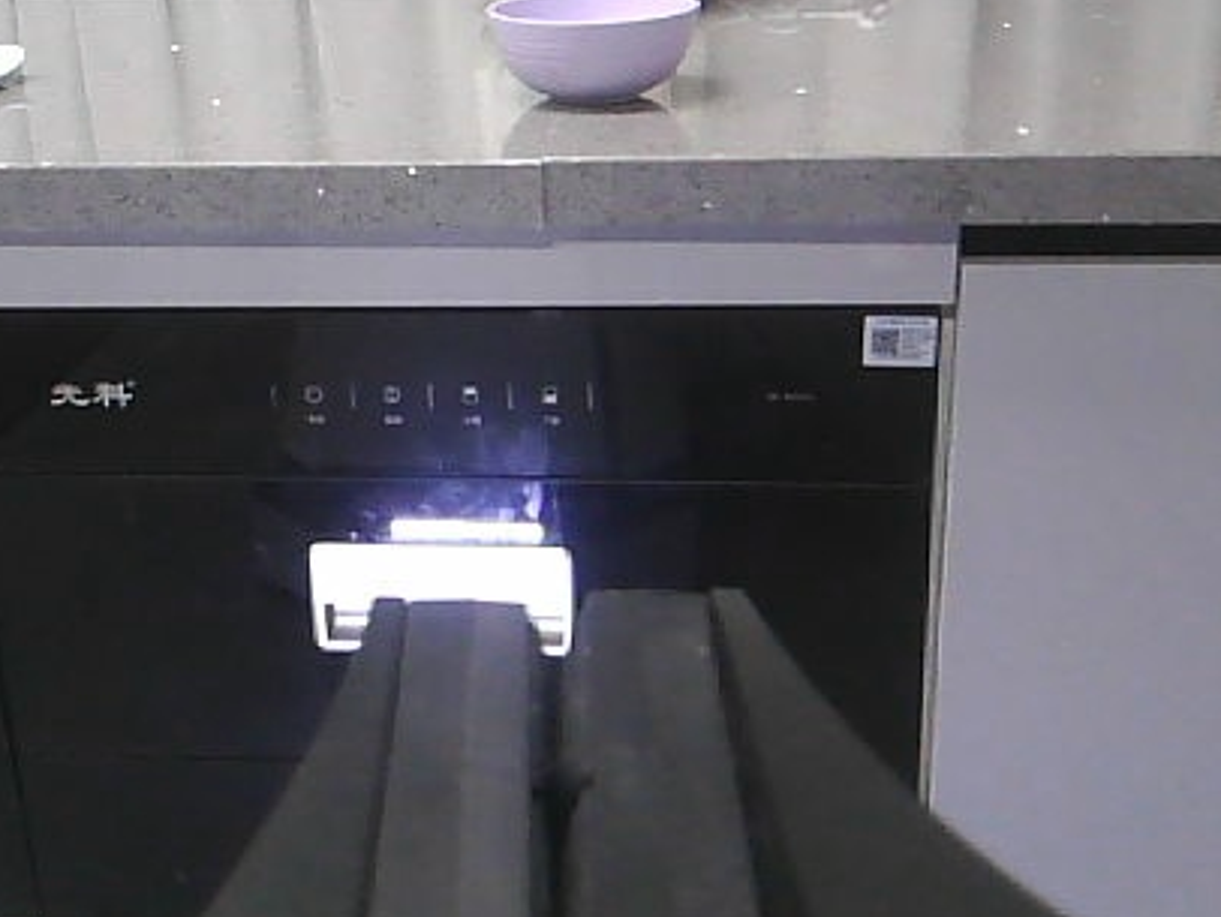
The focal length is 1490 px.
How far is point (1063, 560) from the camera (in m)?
0.877
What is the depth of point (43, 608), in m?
0.965
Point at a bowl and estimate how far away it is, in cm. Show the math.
Pixel: (593, 49)
Endpoints: (504, 51), (688, 45)
Size in the image = sqrt((688 - 504)^2 + (51 - 45)^2) = 184 px
Real size ≈ 11.3 cm
Distance from the camera = focal length * real size / size in the image = 1490 * 11.3 / 184 = 91.5 cm
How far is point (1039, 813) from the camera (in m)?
0.938
